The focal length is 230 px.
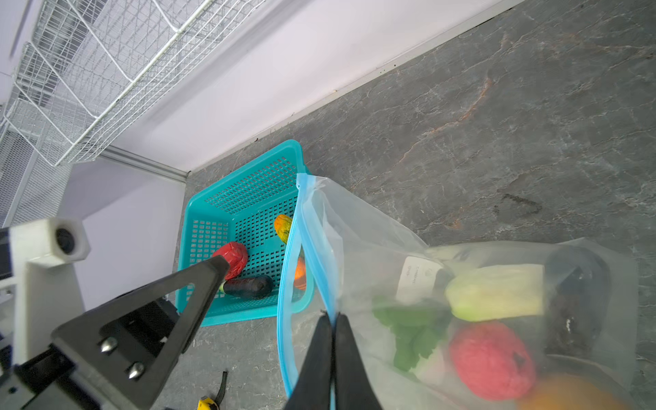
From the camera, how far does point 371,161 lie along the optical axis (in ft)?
1.408

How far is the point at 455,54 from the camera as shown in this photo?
0.397 metres

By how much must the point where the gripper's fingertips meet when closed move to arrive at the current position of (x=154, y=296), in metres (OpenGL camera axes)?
(-0.114, -0.010, -0.054)

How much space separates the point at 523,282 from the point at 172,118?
0.770m

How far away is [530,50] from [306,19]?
356 mm

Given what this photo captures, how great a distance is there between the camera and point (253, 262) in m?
0.525

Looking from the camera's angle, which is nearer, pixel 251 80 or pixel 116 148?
pixel 251 80

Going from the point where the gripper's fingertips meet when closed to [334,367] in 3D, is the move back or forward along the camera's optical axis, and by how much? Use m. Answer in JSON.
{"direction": "back", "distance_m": 0.020}

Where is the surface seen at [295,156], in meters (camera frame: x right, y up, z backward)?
(-0.067, 0.071, -0.423)

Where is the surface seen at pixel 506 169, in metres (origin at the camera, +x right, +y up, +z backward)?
(0.239, 0.035, -0.314)

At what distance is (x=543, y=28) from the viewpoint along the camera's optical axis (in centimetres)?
33.5

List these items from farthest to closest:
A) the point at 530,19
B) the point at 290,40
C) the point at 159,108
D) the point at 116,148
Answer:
the point at 116,148 → the point at 159,108 → the point at 290,40 → the point at 530,19

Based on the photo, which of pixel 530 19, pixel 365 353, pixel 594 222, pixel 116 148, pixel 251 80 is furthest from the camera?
pixel 116 148

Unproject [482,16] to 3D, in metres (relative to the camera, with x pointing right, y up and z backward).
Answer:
(0.260, 0.291, -0.395)

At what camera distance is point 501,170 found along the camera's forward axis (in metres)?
0.318

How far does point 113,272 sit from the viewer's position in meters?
0.634

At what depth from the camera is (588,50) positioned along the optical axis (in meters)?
0.300

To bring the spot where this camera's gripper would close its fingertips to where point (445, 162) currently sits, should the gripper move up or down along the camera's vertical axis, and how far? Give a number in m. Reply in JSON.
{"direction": "up", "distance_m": 0.102}

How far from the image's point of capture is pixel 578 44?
0.307 meters

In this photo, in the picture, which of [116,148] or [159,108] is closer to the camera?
[159,108]

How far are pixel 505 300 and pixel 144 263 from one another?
2.885 feet

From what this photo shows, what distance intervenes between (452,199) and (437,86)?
191 mm

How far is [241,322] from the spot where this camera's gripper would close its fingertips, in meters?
0.497

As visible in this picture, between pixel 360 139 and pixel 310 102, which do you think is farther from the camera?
pixel 310 102

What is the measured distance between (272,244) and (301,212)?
0.422 meters

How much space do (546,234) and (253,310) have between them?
0.402 meters

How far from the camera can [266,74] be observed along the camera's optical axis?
50.4 cm
